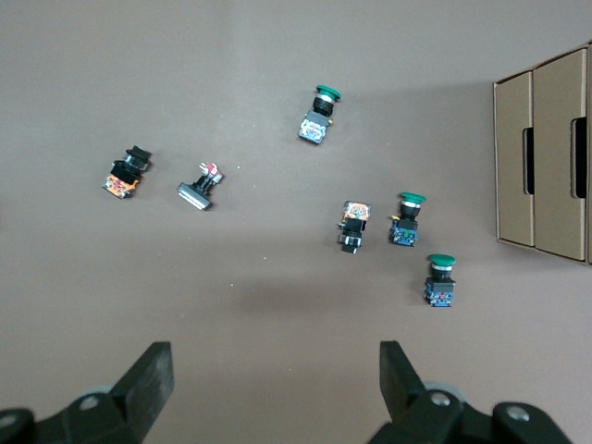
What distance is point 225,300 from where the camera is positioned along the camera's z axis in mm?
568

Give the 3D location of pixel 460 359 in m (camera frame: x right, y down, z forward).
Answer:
(0.272, 0.229, 0.597)

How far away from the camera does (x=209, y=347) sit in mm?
577

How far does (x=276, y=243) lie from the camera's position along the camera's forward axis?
559mm

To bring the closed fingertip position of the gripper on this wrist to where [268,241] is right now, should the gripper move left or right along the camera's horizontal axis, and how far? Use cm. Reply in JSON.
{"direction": "left", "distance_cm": 3.5}

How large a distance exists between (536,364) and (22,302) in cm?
84.9

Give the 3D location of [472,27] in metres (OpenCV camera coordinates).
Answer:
(0.259, -0.293, 0.528)

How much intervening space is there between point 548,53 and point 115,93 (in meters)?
0.651

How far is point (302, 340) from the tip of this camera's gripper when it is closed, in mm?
439

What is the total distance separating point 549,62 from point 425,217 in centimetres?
25.2

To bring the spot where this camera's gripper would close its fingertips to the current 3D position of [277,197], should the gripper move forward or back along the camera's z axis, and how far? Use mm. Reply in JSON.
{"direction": "forward", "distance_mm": 386}

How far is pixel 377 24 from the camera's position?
0.523 m

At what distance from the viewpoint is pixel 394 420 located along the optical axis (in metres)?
0.124

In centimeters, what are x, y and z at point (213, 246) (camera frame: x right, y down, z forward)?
(-13.2, 3.6, 55.6)

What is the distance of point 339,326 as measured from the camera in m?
0.581

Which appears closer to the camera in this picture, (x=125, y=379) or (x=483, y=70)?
(x=125, y=379)

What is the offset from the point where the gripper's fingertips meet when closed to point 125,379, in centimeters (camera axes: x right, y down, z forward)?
(-4.8, -0.7, -4.3)

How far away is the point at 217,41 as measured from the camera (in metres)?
0.517

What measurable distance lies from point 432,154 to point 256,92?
28.4cm

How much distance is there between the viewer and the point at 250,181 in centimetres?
54.6

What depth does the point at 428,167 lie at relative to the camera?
554mm

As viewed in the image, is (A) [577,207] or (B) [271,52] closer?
(A) [577,207]

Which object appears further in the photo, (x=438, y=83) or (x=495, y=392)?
(x=495, y=392)

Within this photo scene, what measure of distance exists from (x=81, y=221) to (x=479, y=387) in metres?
0.702

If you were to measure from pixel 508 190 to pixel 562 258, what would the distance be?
0.136 meters

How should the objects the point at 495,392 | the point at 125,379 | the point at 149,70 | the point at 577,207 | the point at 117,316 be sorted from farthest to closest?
1. the point at 495,392
2. the point at 117,316
3. the point at 149,70
4. the point at 577,207
5. the point at 125,379

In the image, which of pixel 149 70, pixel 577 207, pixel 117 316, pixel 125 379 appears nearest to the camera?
pixel 125 379
